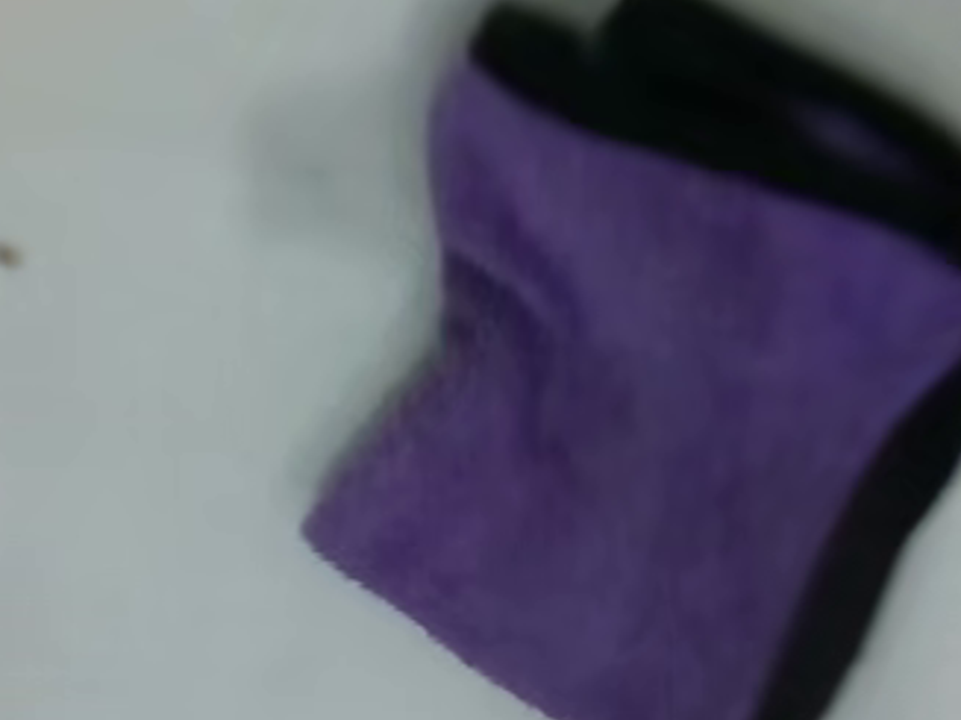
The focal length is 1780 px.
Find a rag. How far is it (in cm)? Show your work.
Location: (692, 456)
Edge pixels: (473, 666), (837, 66)
Span in pixels = sqrt((837 - 473)**2 + (666 - 66)**2) = 702 px
Real span ~ 13.2 cm
Depth = focal length * real span / span in pixels = 1780 * 13.2 / 702 = 33.5 cm
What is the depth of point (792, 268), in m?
0.320
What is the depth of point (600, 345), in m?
0.328
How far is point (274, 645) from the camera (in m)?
0.359
